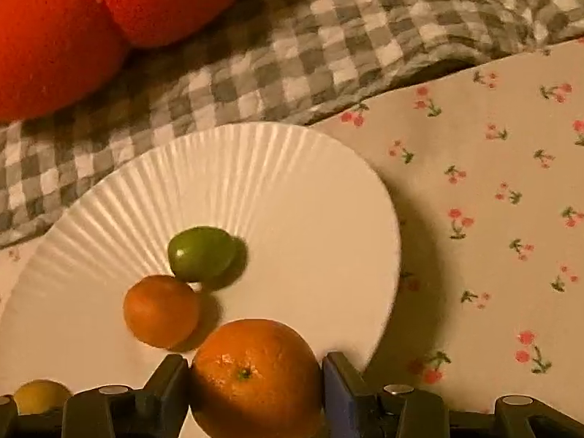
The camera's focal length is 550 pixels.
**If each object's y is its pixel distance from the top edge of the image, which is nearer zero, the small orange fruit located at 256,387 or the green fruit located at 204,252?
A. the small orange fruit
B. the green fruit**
B

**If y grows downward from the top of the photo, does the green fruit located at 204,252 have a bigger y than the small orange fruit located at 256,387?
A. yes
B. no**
B

